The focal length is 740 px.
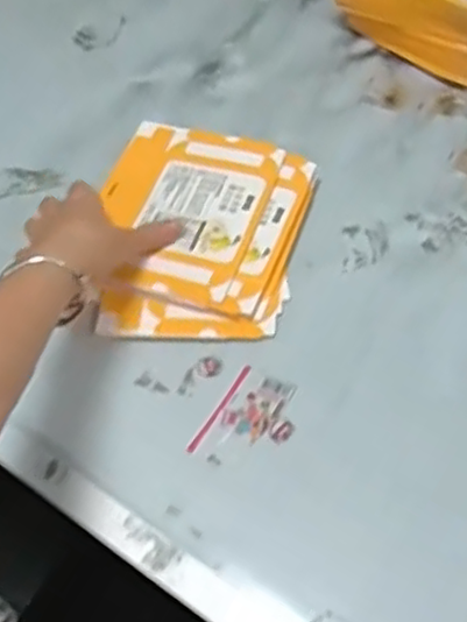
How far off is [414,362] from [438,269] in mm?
89

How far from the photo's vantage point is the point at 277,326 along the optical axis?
56.8cm

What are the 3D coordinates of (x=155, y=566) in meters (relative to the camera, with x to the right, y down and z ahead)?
(-0.050, 0.163, 0.471)

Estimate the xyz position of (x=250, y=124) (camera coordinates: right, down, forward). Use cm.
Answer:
(1.7, -17.7, 71.1)

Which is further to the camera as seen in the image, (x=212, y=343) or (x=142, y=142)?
(x=142, y=142)

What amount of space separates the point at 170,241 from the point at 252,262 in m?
0.069

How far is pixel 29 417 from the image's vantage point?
53.3 cm

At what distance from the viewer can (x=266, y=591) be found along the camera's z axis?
0.457m

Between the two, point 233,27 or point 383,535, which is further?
point 233,27

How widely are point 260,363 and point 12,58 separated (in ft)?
1.553

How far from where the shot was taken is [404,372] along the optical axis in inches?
21.07

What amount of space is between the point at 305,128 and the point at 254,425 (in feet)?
1.024

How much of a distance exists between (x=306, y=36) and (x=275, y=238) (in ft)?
0.941

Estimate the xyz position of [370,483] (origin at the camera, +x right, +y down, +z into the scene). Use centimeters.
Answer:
(9.3, 11.7, 49.3)

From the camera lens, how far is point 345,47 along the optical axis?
758 millimetres

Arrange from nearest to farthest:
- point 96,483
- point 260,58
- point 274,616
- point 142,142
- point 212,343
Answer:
point 274,616
point 96,483
point 212,343
point 142,142
point 260,58

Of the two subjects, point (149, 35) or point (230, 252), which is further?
point (149, 35)

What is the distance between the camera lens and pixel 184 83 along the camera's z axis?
754 millimetres

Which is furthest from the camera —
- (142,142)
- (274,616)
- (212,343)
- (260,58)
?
(260,58)

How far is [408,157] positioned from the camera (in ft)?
2.155

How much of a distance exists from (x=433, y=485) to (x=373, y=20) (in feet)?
1.539

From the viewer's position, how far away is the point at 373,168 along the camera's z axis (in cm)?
65.5

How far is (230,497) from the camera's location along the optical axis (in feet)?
1.625
